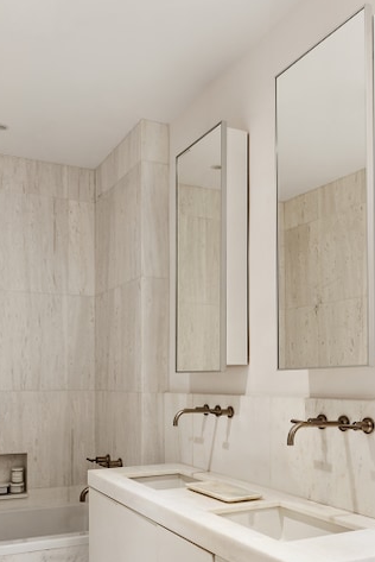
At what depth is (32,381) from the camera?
3.55m

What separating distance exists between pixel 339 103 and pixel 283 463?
1.17 metres

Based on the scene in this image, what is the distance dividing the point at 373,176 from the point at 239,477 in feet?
4.02

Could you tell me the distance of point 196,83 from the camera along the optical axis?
9.34 ft

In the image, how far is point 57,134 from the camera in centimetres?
341

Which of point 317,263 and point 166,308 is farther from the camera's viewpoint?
point 166,308

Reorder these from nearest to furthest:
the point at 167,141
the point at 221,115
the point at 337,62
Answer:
the point at 337,62 → the point at 221,115 → the point at 167,141

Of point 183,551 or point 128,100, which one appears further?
point 128,100

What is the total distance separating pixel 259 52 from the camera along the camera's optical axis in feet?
8.23

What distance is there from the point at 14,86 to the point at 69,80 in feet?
0.87

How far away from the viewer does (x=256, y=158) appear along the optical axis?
2.46m

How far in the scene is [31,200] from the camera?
3.74 meters

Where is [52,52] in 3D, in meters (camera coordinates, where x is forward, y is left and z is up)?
(2.57, 0.56, 0.91)

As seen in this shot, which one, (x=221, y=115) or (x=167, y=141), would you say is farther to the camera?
(x=167, y=141)

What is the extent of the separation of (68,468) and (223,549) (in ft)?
7.75

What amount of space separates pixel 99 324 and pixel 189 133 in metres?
1.33

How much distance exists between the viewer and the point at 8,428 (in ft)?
11.3

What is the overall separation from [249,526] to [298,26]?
1.74 meters

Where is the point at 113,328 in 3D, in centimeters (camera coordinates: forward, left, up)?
(344, 44, -29)

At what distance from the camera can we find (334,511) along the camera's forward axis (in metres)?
1.71

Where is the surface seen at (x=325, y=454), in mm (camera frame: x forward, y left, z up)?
(1839, -445, -559)

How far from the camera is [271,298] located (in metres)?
2.30

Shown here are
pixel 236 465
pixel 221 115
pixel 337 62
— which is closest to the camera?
pixel 337 62
